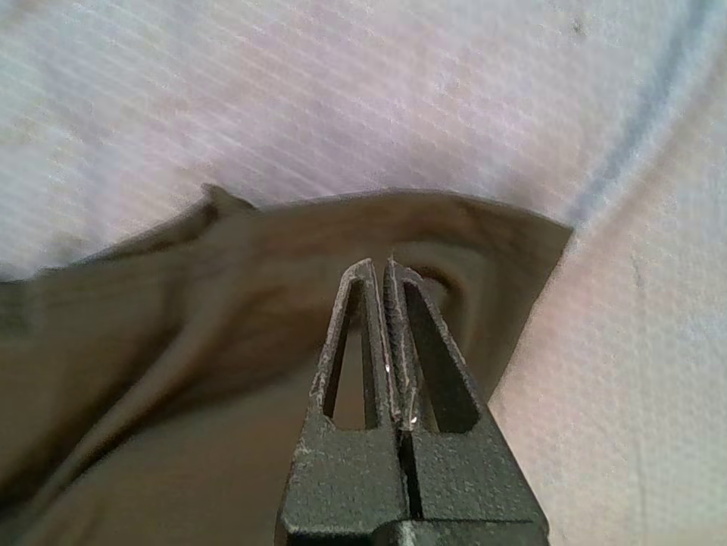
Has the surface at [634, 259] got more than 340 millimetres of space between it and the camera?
No.
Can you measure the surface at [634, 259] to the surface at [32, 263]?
321 millimetres.
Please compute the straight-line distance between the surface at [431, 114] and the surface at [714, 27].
131 millimetres.
